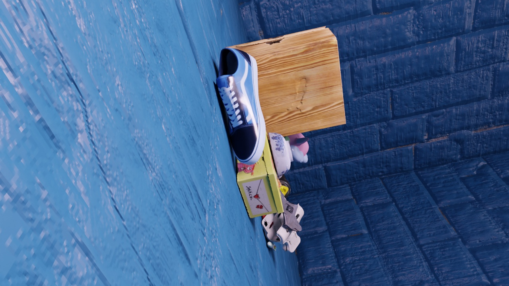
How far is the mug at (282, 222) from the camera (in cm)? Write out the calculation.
Endpoints: (283, 197), (283, 244)
Physical size: about 14.6 cm
Size in pixels = 244 - 197 = 47 px
Focal length: about 360 px
Distance = focal length * physical size / size in pixels = 360 * 14.6 / 47 = 111.8 cm
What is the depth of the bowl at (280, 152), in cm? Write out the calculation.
Endpoints: (269, 132), (279, 177)
Physical size: about 11.3 cm
Size in pixels = sqrt((279 - 269)^2 + (177 - 132)^2) = 46 px
Distance = focal length * physical size / size in pixels = 360 * 11.3 / 46 = 88.4 cm
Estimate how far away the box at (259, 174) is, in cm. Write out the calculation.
Endpoints: (265, 142), (283, 211)
Physical size: about 16.2 cm
Size in pixels = sqrt((283 - 265)^2 + (211 - 142)^2) = 71 px
Distance = focal length * physical size / size in pixels = 360 * 16.2 / 71 = 82.1 cm
